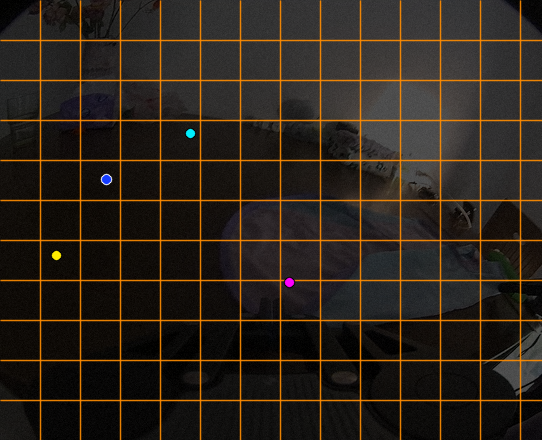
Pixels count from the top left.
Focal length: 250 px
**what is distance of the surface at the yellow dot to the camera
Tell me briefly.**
Roughly 0.156 m from the viewpoint.

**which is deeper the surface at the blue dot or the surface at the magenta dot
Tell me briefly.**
the surface at the blue dot

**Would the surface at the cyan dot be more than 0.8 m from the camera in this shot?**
Nope

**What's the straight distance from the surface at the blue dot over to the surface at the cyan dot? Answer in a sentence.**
I get 0.286 m.

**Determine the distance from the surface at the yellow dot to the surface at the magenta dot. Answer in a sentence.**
I get 0.208 m.

